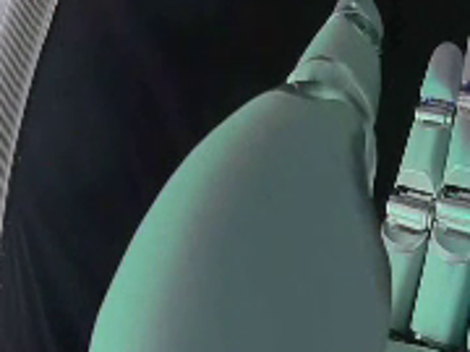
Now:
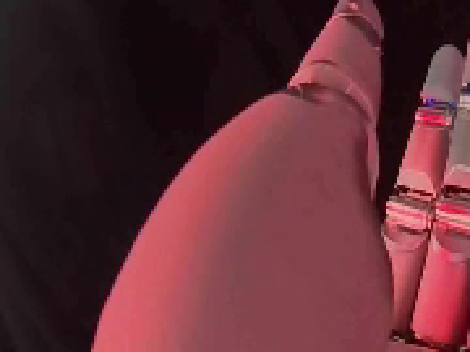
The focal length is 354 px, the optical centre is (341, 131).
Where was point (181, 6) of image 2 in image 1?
[238, 45]
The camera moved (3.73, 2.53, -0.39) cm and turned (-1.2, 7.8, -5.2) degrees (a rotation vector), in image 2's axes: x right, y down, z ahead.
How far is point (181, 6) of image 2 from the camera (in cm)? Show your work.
Same point in image 1: (238, 45)
Lens distortion: too large to triangulate
Estimated depth ≈ 65.2 cm
